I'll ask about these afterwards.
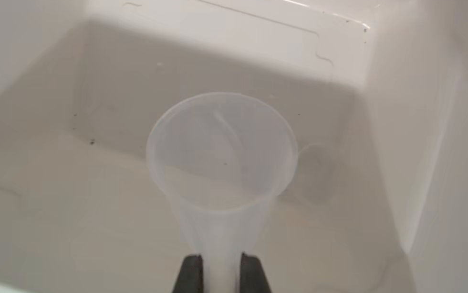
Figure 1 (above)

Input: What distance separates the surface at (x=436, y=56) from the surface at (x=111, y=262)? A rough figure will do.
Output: The real-world distance between the surface at (x=436, y=56) and the surface at (x=111, y=262) is approximately 24 cm.
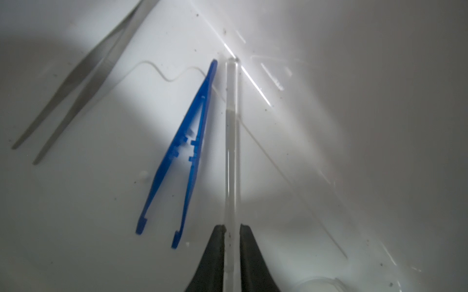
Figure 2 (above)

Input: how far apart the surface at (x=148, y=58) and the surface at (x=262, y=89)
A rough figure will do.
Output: The 3D distance between the surface at (x=148, y=58) and the surface at (x=262, y=89) comes to 7 cm.
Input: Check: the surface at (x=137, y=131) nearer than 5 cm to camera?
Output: No.
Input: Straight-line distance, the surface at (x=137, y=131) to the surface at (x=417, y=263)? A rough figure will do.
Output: The 3D distance between the surface at (x=137, y=131) and the surface at (x=417, y=263) comes to 23 cm.
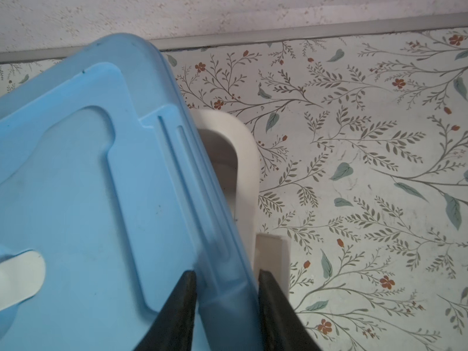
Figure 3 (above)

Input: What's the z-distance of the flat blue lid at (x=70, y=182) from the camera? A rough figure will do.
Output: The camera depth at the flat blue lid at (x=70, y=182) is 12 cm.
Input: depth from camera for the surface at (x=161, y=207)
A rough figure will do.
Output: The picture puts the surface at (x=161, y=207) at a depth of 11 cm.
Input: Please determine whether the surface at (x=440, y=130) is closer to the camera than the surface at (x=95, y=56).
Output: No.
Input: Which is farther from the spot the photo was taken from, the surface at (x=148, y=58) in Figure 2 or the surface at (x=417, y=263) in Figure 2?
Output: Depth comparison of the surface at (x=148, y=58) in Figure 2 and the surface at (x=417, y=263) in Figure 2: the farther is the surface at (x=417, y=263) in Figure 2.
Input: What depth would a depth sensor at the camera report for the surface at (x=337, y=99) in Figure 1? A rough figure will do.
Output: The range from the camera to the surface at (x=337, y=99) in Figure 1 is 31 cm.
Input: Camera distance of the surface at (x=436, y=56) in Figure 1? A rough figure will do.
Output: Measured from the camera, the surface at (x=436, y=56) in Figure 1 is 21 cm away.
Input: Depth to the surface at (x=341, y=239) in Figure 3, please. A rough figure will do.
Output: In camera coordinates, the surface at (x=341, y=239) in Figure 3 has a depth of 26 cm.
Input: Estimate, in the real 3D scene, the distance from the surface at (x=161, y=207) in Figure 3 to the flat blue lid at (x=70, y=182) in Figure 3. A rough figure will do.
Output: The distance from the surface at (x=161, y=207) in Figure 3 to the flat blue lid at (x=70, y=182) in Figure 3 is 6 cm.
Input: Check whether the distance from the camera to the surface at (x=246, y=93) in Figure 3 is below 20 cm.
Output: No.
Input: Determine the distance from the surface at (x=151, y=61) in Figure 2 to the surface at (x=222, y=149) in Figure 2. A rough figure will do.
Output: In the real scene, the surface at (x=151, y=61) in Figure 2 and the surface at (x=222, y=149) in Figure 2 are separated by 7 cm, point to point.
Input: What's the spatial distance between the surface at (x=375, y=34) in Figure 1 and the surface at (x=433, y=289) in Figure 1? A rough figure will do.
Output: The straight-line distance between the surface at (x=375, y=34) in Figure 1 and the surface at (x=433, y=289) in Figure 1 is 20 cm.
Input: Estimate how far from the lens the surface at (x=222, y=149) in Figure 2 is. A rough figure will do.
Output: The distance from the camera to the surface at (x=222, y=149) in Figure 2 comes out to 11 cm.
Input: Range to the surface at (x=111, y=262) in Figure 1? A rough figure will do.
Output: The picture puts the surface at (x=111, y=262) in Figure 1 at a depth of 19 cm.
